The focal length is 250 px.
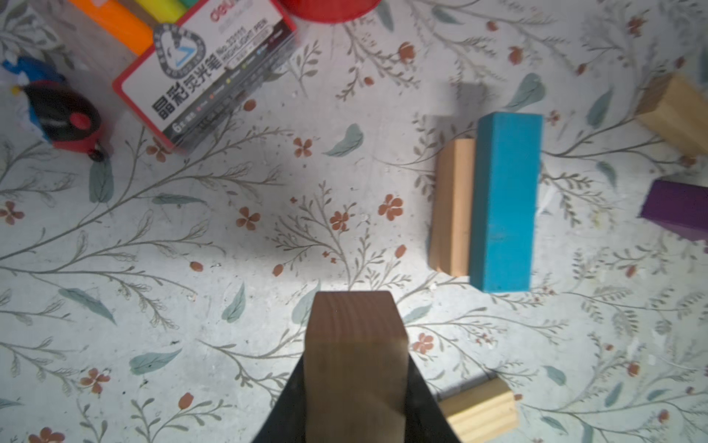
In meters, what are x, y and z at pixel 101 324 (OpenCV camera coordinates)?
(-0.155, 0.059, 0.152)

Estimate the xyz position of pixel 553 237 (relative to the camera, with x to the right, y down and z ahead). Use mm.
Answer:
(150, 11, 188)

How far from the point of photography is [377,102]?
0.530 ft

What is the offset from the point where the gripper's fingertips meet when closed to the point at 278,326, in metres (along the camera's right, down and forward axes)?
(-0.050, 0.014, 0.073)

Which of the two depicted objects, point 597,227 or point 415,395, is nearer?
point 415,395

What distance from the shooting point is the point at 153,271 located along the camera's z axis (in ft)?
0.503

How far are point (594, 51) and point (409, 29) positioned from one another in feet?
0.452

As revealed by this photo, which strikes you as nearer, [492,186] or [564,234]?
[492,186]

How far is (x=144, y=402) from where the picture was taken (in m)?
0.160

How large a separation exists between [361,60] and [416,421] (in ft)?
0.565

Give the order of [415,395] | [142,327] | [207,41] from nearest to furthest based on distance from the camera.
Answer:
[415,395] → [207,41] → [142,327]

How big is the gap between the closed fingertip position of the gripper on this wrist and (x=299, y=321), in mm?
83

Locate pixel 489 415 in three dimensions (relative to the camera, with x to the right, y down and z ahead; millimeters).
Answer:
(97, 130, 178)

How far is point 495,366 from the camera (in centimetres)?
19.1

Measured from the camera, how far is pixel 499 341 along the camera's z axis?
0.190 meters

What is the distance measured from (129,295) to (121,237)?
0.112ft

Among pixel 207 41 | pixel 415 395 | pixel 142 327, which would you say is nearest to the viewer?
pixel 415 395

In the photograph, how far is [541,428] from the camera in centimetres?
20.2

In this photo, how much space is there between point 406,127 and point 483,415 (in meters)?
0.197

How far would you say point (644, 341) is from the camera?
0.207m

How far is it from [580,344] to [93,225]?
0.352 m

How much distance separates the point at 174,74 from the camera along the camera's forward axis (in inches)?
5.07

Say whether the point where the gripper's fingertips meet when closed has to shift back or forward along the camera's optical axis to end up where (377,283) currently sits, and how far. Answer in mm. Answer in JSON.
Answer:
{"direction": "forward", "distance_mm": 79}

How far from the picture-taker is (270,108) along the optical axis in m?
0.154

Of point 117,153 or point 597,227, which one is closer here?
point 117,153

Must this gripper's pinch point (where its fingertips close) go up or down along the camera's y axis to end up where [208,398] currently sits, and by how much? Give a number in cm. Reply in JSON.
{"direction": "down", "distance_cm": 5.9}

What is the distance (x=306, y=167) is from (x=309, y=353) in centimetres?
11.4
